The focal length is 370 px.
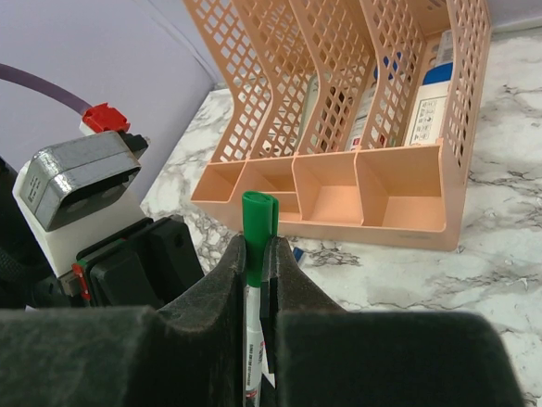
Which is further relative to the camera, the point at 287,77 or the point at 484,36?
the point at 287,77

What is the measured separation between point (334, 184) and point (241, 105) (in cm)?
21.9

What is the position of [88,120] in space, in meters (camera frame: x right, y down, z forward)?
(-0.095, -0.044, 0.190)

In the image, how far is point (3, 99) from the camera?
63.1 centimetres

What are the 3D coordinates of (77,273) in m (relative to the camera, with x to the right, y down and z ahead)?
(-0.095, 0.035, 0.180)

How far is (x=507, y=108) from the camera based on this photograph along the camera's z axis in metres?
0.391

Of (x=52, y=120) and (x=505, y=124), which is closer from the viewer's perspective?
(x=505, y=124)

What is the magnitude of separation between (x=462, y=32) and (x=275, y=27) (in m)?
0.250

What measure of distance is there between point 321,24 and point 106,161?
38.2 cm

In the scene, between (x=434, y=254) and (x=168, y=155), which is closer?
(x=434, y=254)

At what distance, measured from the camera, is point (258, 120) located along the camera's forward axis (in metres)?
0.598

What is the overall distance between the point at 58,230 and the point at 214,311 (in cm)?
13.8

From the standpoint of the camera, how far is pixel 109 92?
29.52 inches

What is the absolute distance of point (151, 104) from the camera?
81.5 cm

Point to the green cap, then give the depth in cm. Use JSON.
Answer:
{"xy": [258, 225], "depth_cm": 14.0}

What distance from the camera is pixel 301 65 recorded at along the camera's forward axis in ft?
1.820

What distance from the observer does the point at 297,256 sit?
451 millimetres

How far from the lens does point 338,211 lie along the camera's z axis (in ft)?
1.389
